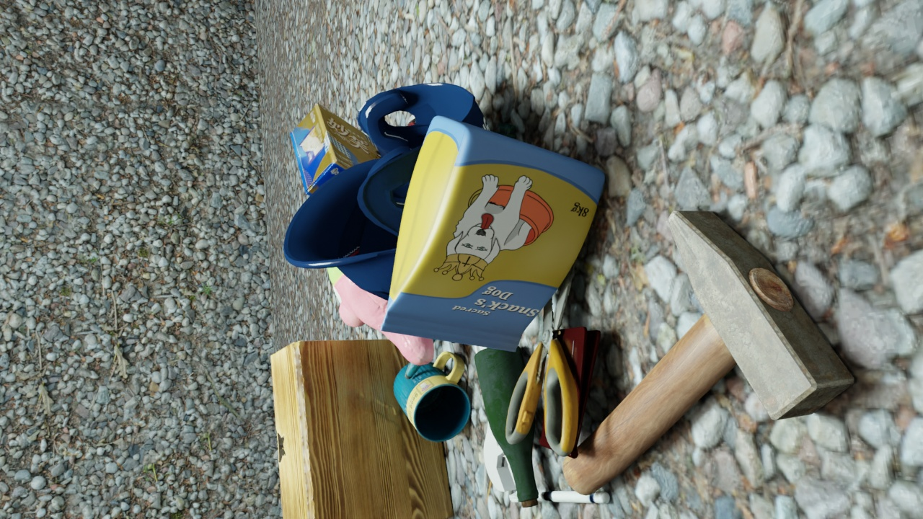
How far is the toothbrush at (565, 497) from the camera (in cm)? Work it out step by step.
Opposite edges: (507, 496), (610, 497)
Physical span parallel to the image plane ≈ 10.8 cm
Span in pixels = √((610 − 507)² + (497 − 496)²) = 103 px
Focal length ≈ 660 px
Distance = focal length × physical span ÷ span in pixels = 660 × 10.8 ÷ 103 = 69.2 cm
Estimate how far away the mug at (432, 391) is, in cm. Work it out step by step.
Opposite edges: (442, 351), (442, 441)
Physical span parallel to the image plane ≈ 12.7 cm
Span in pixels = 441 − 351 = 90 px
Distance = focal length × physical span ÷ span in pixels = 660 × 12.7 ÷ 90 = 93.1 cm
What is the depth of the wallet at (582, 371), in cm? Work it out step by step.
Opposite edges: (566, 328), (547, 446)
Physical span parallel to the image plane ≈ 11.4 cm
Span in pixels = √((566 − 547)² + (446 − 328)²) = 120 px
Distance = focal length × physical span ÷ span in pixels = 660 × 11.4 ÷ 120 = 62.7 cm
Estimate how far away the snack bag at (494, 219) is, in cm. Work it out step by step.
Opposite edges: (521, 141), (454, 342)
Physical span parallel to the image plane ≈ 20.1 cm
Span in pixels = √((521 − 454)² + (342 − 141)²) = 212 px
Distance = focal length × physical span ÷ span in pixels = 660 × 20.1 ÷ 212 = 62.6 cm
